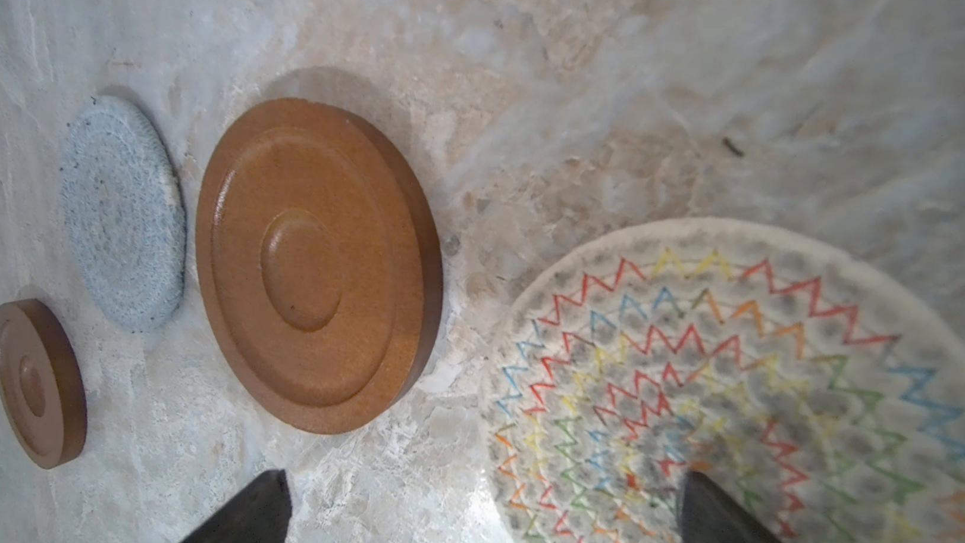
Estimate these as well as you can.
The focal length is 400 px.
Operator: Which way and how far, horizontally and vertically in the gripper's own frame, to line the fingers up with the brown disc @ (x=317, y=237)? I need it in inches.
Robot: Move 2.0 inches left and 1.3 inches up.
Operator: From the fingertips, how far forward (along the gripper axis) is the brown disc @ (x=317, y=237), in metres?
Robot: Roughly 0.067 metres ahead of the tips.
